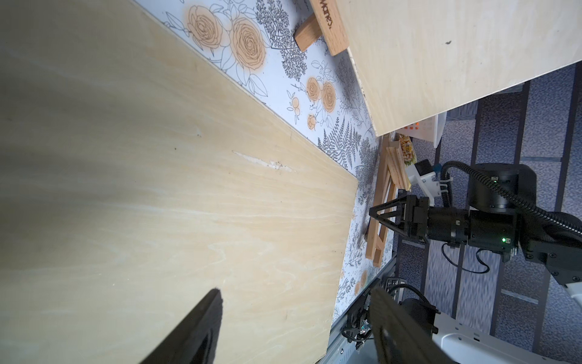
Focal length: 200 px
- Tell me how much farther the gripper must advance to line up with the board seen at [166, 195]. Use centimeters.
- 5.8 centimeters
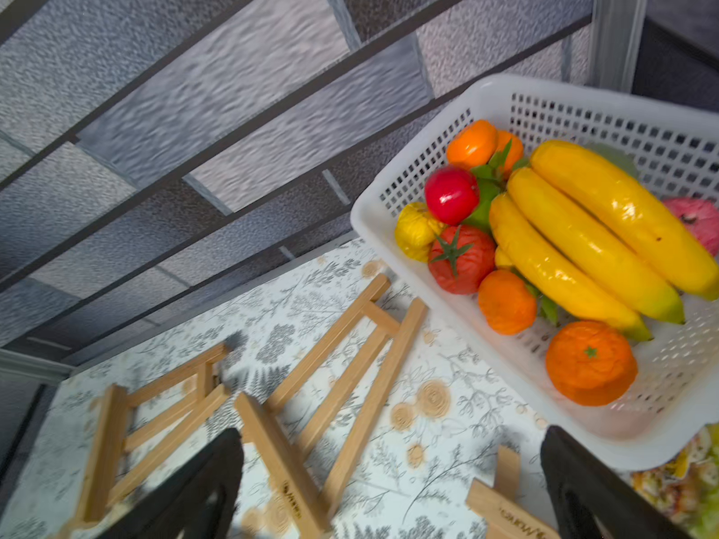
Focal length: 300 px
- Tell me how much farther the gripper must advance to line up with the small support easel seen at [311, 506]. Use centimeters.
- 10.5 centimeters
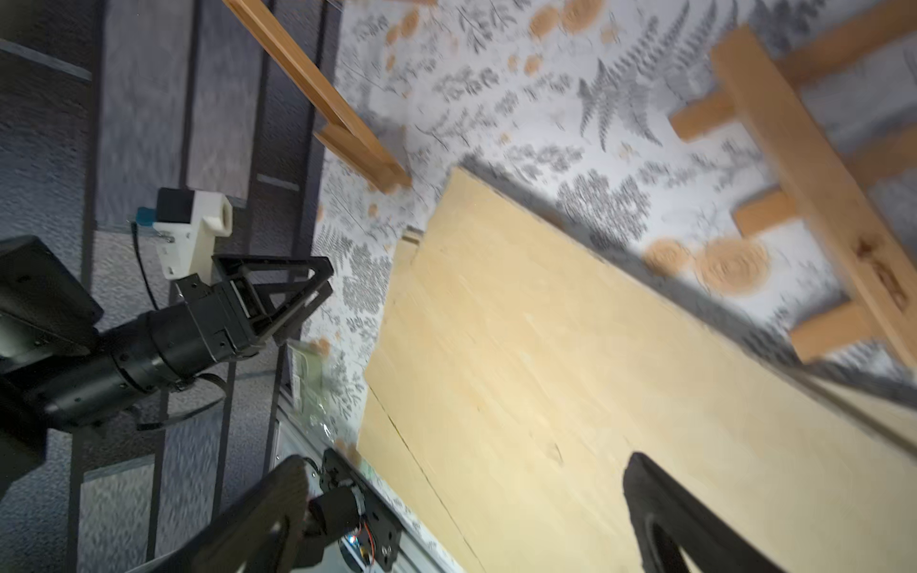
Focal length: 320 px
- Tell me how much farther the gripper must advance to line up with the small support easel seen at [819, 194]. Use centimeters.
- 11.1 centimeters
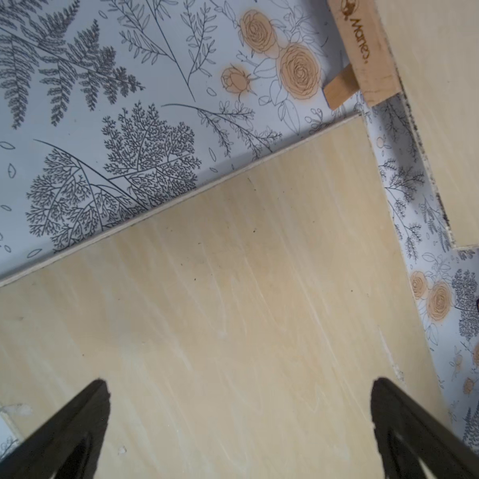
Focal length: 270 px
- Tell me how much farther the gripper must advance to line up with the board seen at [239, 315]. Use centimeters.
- 8.8 centimeters
